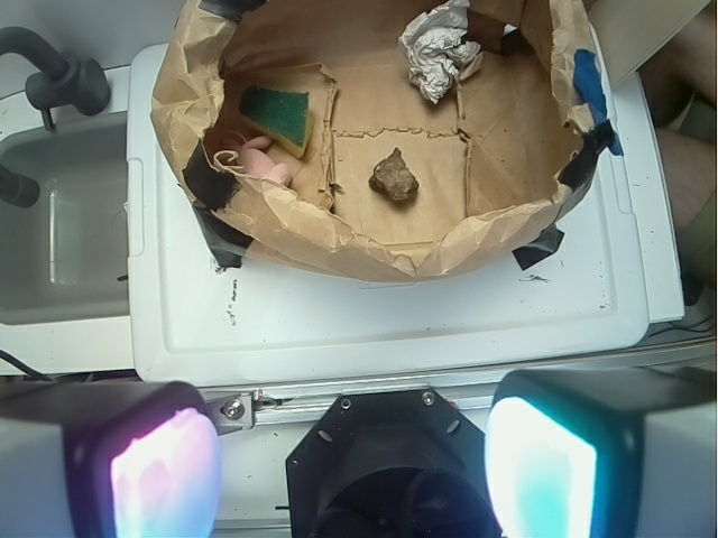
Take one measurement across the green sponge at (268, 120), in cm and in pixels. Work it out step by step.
True size ~ 4.9 cm
Endpoints: (245, 118), (309, 126)
Apparent size = sqrt((309 - 245)**2 + (126 - 118)**2) = 64 px
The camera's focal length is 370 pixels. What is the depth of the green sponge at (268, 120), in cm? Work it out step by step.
Depth = focal length * true size / apparent size = 370 * 4.9 / 64 = 28.3 cm
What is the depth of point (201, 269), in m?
0.29
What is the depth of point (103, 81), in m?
0.33
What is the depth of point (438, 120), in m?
0.29
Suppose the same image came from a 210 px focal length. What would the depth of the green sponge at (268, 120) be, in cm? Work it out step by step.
Depth = focal length * true size / apparent size = 210 * 4.9 / 64 = 16.1 cm
